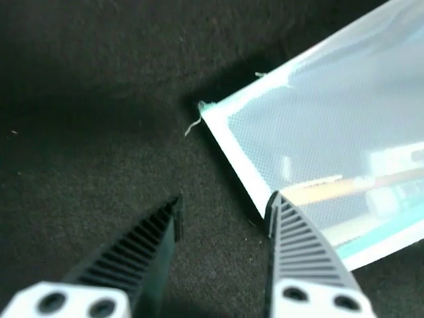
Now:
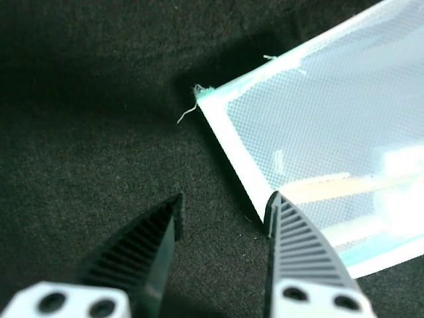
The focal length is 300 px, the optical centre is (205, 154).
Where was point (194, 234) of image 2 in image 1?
[203, 239]
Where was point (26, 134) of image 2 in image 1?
[55, 151]
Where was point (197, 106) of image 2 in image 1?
[201, 119]
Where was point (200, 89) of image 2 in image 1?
[203, 105]
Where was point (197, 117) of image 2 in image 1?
[202, 130]
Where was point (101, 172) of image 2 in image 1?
[119, 184]
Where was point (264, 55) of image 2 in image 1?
[255, 73]
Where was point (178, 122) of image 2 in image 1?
[186, 134]
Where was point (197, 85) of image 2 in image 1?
[200, 101]
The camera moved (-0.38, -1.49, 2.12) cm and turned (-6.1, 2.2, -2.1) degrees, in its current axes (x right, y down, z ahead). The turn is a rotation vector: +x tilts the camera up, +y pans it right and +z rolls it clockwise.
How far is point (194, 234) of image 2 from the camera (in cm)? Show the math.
Same point in image 1: (203, 239)
Lens distortion: small
Without the rotation = (203, 239) rotated by (6.1, -2.2, 2.1) degrees = (189, 205)
Parallax in y = 205 − 234 = -29 px
Pixels from centre = 205 − 154 = 51 px
Depth = (focal length × move down − pixels from centre × move ahead) ÷ parallax = (300 × (-1.49) − 51 × 2.12) ÷ (-29) = (-447 − 108.12) ÷ (-29) = -555.12 ÷ (-29) = 19.1 cm
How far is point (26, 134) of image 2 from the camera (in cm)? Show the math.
Same point in image 1: (55, 151)
Lens distortion: small
Without the rotation = (55, 151) rotated by (6.1, -2.2, 2.1) degrees = (40, 113)
Parallax in y = 113 − 134 = -21 px
Pixels from centre = 113 − 154 = -41 px
Depth = (focal length × move down − pixels from centre × move ahead) ÷ parallax = (300 × (-1.49) − (-41) × 2.12) ÷ (-21) = (-447 − (-86.92)) ÷ (-21) = -360.08 ÷ (-21) = 17.1 cm
